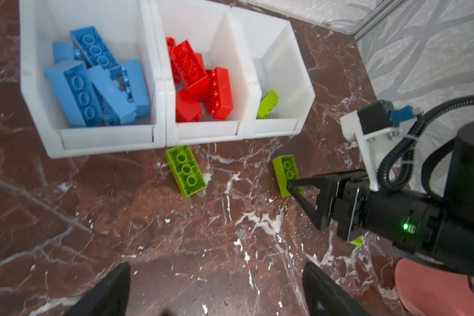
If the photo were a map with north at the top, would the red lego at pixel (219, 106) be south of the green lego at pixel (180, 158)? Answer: no
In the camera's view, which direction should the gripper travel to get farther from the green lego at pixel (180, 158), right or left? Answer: right
